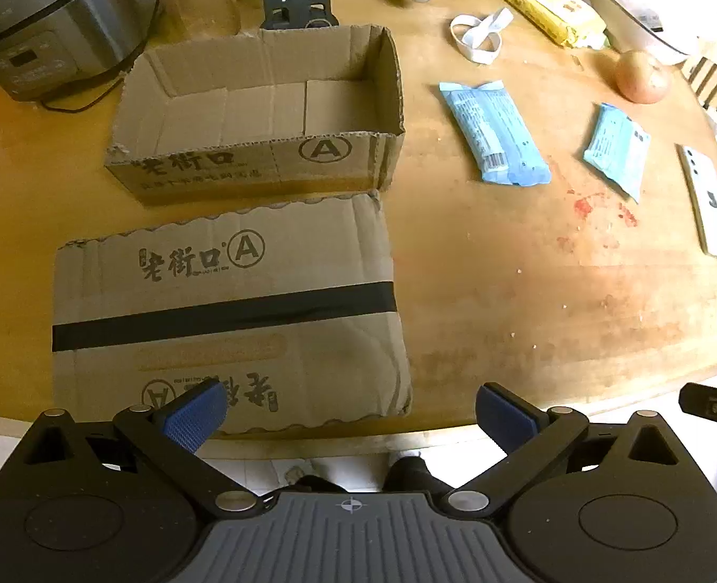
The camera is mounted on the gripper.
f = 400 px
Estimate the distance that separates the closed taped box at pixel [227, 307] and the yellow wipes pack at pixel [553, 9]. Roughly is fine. 0.53 metres
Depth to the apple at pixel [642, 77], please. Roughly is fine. 0.33 metres
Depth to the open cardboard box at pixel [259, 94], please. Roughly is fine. 0.35 metres
